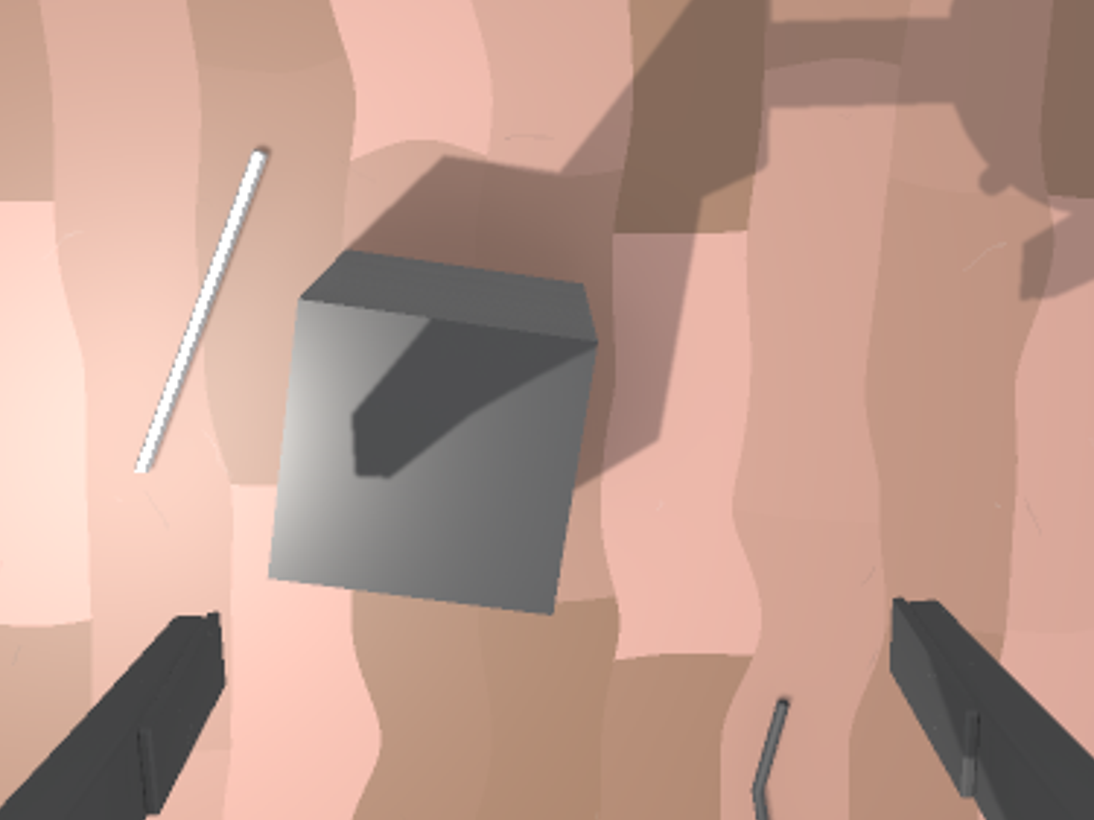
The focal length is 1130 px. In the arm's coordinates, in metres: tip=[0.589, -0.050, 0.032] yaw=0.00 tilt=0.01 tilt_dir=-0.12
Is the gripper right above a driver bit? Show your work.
Driver bit: at (202, 310)
Going straight down, the gripper lands at: (550, 518)
Gap right in the picture ≈ -0.078 m
Gap up in the picture ≈ 0.031 m
Picture right, in the arm's axes = (cos(yaw), sin(yaw)) = (cos(0.00), sin(0.00)) = (1.000, 0.000)
Picture up, in the arm's axes = (-sin(yaw), cos(yaw)) = (0.000, 1.000)
Move = gap right × picture right + gap up × picture up = -0.078 × (1.000, 0.000) + 0.031 × (0.000, 1.000) = (-0.078, 0.031) m
Goal = tip + move = (0.589, -0.050) + (-0.078, 0.031) = (0.511, -0.019) m
Distance to move = √((-0.078)² + 0.031²) = 0.084 m
Lined up (within 0.02 m)? 0.084 ≥ 0.02, so no
